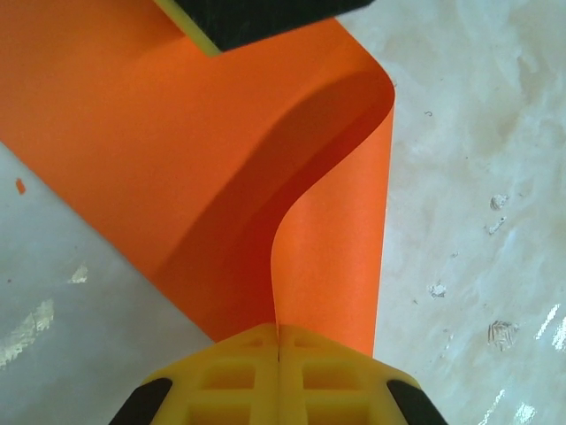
what depth is the surface at 296,119 at
(in cm)
11.2
Tell me the distance from the viewpoint to the surface at 439,267. (in cm)
13.6
please estimate depth for the surface at 210,373
(in cm)
7.1
i need the depth for the surface at 206,330
(in cm)
10.6
Can you tell me whether the surface at 495,111 or the surface at 168,72 is closer to the camera?
surface at 168,72
depth from camera for the surface at 200,142
(in cm)
10.3
Tell me the distance between the surface at 439,267 and the surface at 495,111. (in cm)
6.9
